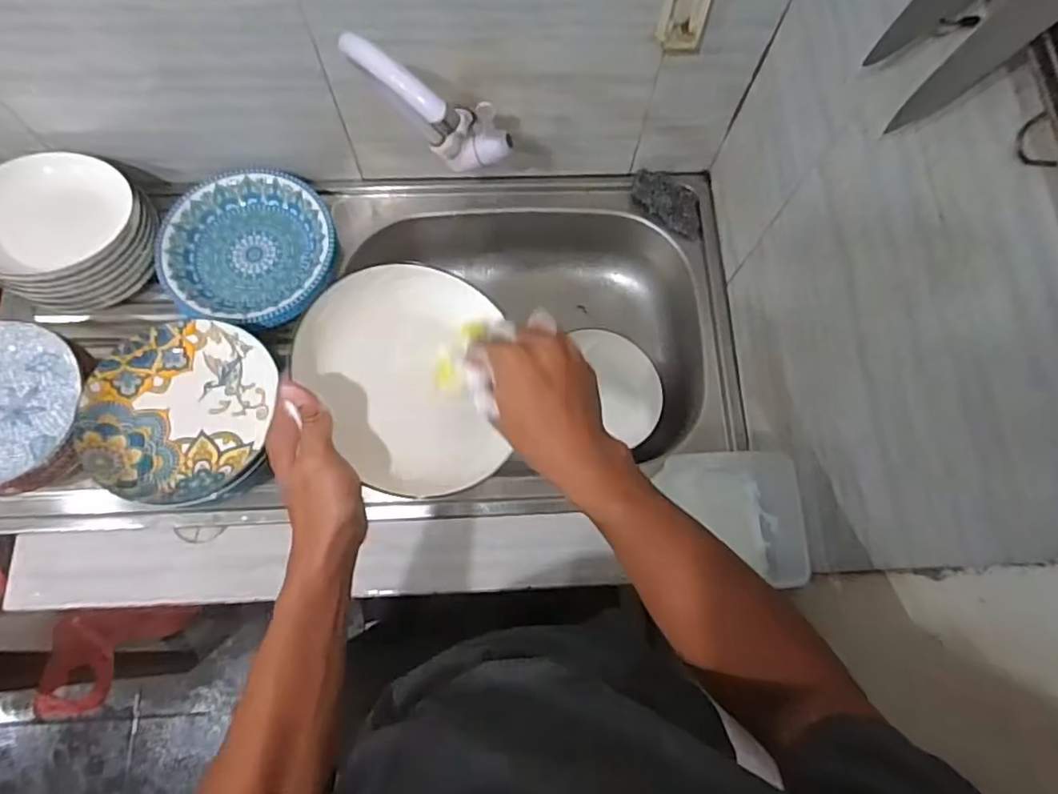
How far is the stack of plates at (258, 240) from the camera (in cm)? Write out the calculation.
Edges: (156, 249), (338, 249)
Real size ≈ 24.5 cm
Size in pixels = 338 - 156 = 182 px
Focal length ≈ 610 px
Depth = focal length * real size / size in pixels = 610 * 24.5 / 182 = 82.1 cm
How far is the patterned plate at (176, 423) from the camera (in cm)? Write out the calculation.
Edges: (77, 413), (273, 413)
Real size ≈ 23.0 cm
Size in pixels = 273 - 77 = 196 px
Depth = focal length * real size / size in pixels = 610 * 23.0 / 196 = 71.6 cm
